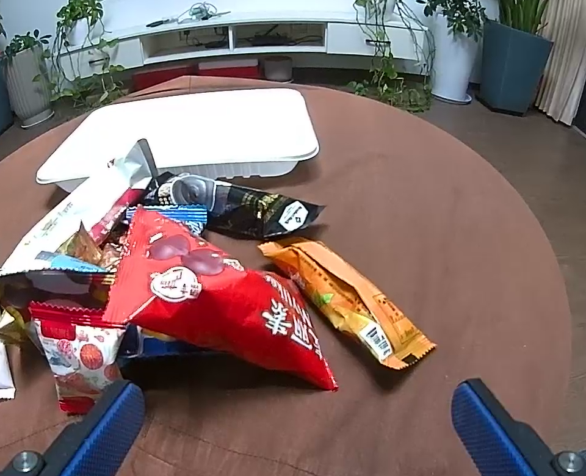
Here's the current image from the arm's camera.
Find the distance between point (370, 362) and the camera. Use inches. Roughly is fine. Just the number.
8
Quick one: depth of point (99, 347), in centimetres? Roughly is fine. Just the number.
15
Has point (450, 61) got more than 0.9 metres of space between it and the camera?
Yes
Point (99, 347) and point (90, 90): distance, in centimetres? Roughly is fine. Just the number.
227
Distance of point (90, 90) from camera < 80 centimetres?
No
